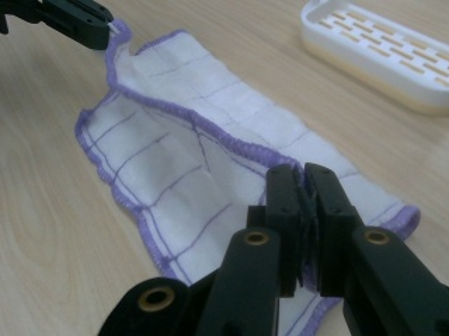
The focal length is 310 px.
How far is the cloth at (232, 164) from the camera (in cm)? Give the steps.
True size: about 14.7 cm
Edges: (156, 265), (278, 105)
Size in the image = sqrt((278 - 156)^2 + (265 - 105)^2) = 201 px
Distance = focal length * true size / size in the image = 310 * 14.7 / 201 = 22.7 cm
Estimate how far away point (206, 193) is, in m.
0.197
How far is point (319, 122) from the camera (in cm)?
23.6
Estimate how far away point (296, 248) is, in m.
0.078
